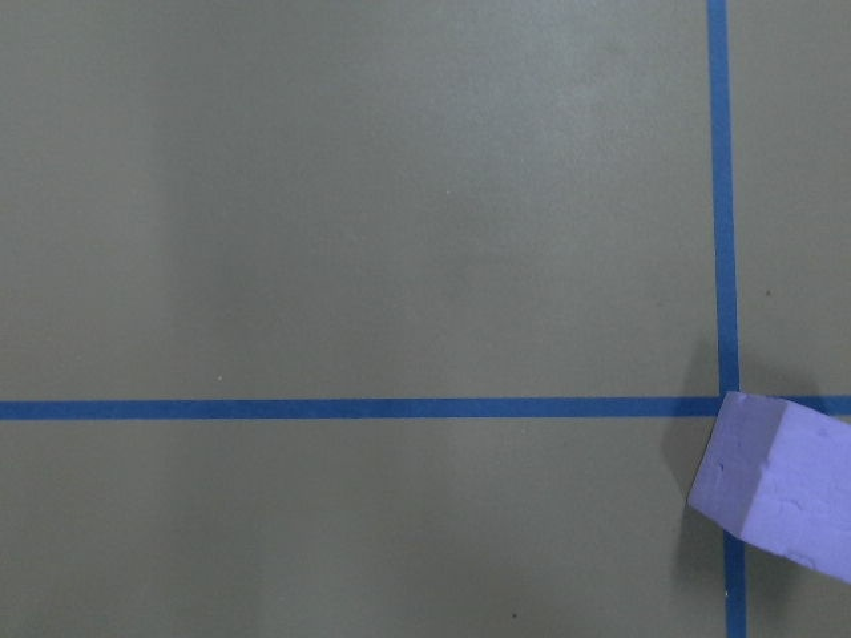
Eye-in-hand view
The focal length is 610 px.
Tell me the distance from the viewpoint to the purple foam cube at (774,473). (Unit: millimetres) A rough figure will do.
259 mm
